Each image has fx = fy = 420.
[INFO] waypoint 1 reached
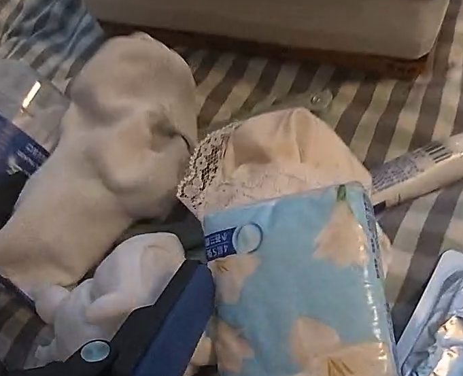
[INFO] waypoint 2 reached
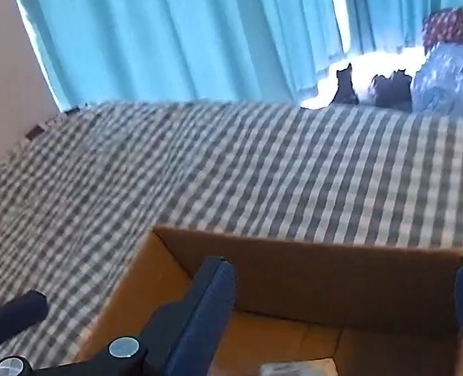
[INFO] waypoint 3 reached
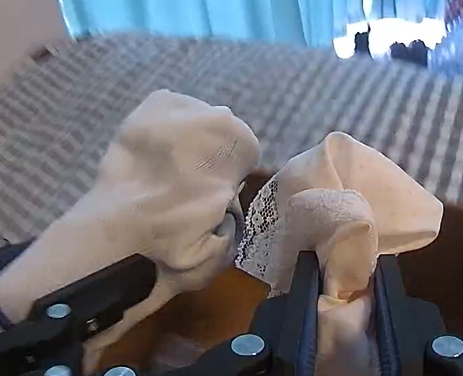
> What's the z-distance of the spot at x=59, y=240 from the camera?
~146 millimetres.
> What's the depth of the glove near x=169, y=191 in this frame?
~157 millimetres.
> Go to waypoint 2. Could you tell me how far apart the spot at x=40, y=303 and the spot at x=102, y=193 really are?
~351 millimetres.
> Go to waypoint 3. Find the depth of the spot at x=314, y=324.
~94 millimetres.
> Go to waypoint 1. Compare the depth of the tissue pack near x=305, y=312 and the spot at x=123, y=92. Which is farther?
The spot at x=123, y=92.
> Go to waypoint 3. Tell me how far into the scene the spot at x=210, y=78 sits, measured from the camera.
~512 millimetres.
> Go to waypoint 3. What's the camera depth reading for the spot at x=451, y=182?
~305 millimetres.
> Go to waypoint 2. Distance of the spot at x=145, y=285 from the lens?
~294 millimetres.
